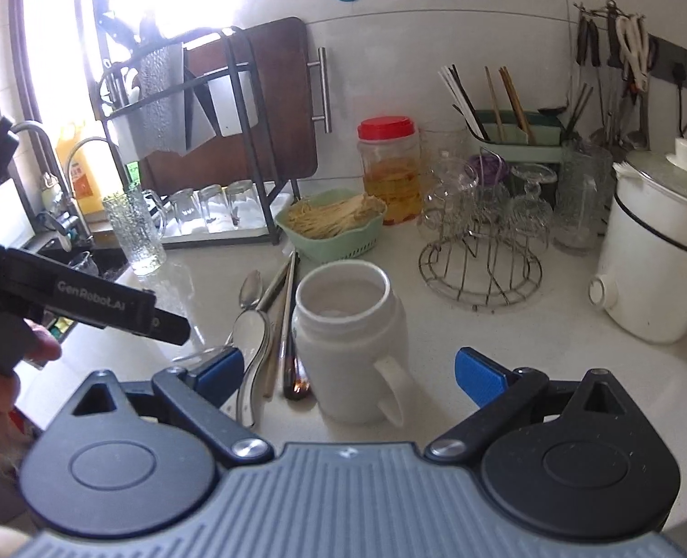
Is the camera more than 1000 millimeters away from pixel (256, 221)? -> Nope
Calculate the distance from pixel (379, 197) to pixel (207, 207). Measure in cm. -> 32.6 centimeters
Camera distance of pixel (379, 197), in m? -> 0.535 meters
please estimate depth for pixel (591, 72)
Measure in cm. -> 35.6 centimeters
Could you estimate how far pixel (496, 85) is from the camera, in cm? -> 45.8 centimeters
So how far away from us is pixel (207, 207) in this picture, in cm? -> 59.8 centimeters
